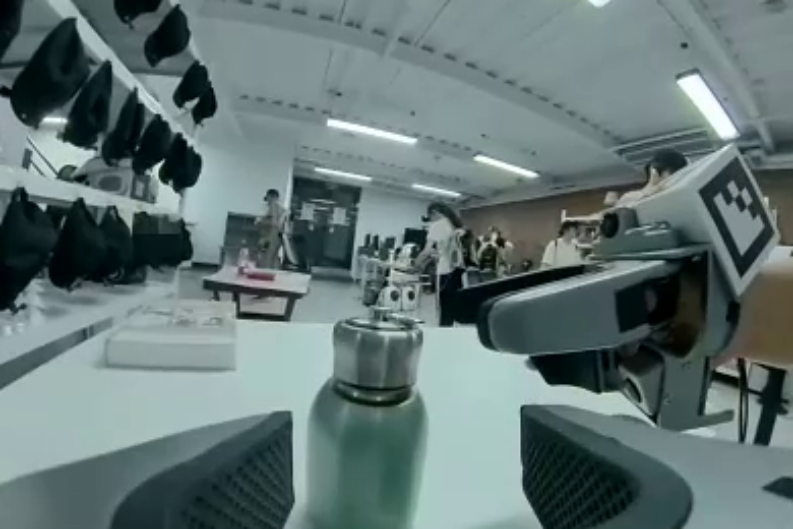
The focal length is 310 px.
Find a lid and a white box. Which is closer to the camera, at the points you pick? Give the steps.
Lid: pixel (377, 355), depth ~ 15.0 cm
White box: pixel (173, 332), depth ~ 35.9 cm
Compare the depths: 15.0 < 35.9
Closer: lid
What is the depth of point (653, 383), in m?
0.14
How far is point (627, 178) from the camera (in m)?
3.95
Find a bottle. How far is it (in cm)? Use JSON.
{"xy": [369, 424], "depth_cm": 14.3}
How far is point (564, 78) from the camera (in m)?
2.61
